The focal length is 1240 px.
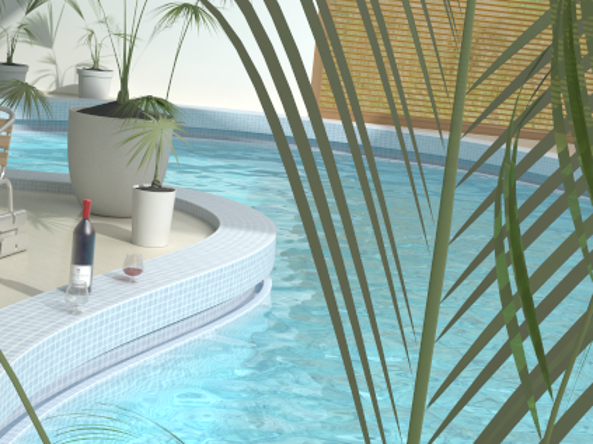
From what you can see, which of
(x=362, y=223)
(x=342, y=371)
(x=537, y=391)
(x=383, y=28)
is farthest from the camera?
(x=362, y=223)

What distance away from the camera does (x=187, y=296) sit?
6.28m

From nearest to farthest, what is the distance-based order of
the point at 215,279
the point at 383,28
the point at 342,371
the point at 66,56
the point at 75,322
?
the point at 383,28, the point at 75,322, the point at 342,371, the point at 215,279, the point at 66,56

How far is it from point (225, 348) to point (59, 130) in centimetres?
764

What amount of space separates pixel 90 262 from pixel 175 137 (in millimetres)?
8243

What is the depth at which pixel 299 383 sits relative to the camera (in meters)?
5.87

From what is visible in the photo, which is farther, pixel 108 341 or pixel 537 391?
pixel 108 341

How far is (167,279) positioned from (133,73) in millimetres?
8788

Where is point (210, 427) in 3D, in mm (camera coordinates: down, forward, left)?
(845, 5201, 347)

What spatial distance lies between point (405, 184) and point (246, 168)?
1.58 metres

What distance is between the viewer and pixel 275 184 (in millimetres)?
11454

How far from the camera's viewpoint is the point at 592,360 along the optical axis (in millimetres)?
6687

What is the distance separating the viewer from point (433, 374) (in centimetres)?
619

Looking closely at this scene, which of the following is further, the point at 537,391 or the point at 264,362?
the point at 264,362

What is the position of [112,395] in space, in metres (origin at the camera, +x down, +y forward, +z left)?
(0.75, 5.48, 0.79)

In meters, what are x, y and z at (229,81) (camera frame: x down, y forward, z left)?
(-1.65, 14.68, 0.79)

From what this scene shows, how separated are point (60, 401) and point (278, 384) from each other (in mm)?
1023

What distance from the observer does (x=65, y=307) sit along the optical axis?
554 cm

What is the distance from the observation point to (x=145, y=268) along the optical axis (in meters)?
6.38

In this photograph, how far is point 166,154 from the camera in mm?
7977

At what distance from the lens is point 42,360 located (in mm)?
5072

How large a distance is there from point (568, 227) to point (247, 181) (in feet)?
9.65
